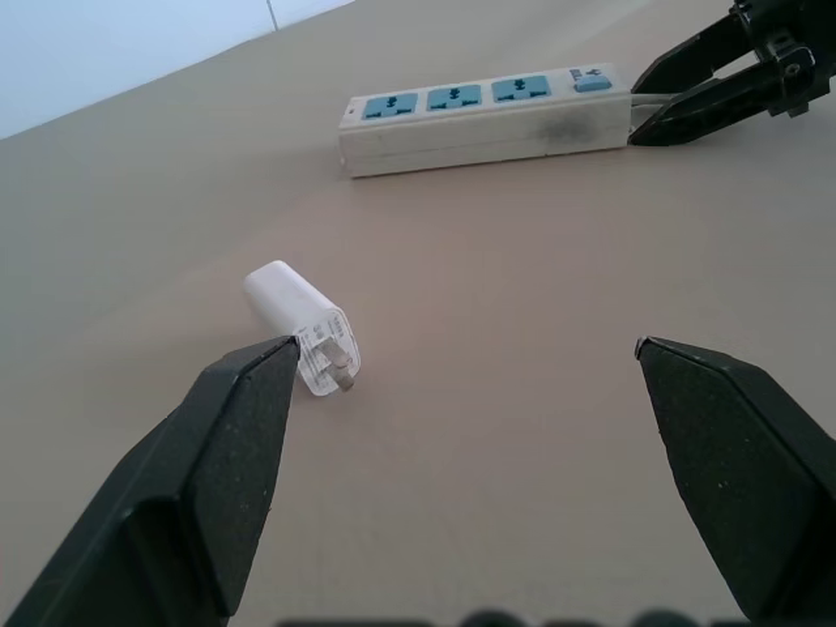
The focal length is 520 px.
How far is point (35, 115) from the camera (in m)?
0.532
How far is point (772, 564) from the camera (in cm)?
6.5
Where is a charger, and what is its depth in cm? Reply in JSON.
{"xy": [303, 325], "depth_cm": 18.5}
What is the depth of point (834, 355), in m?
0.191
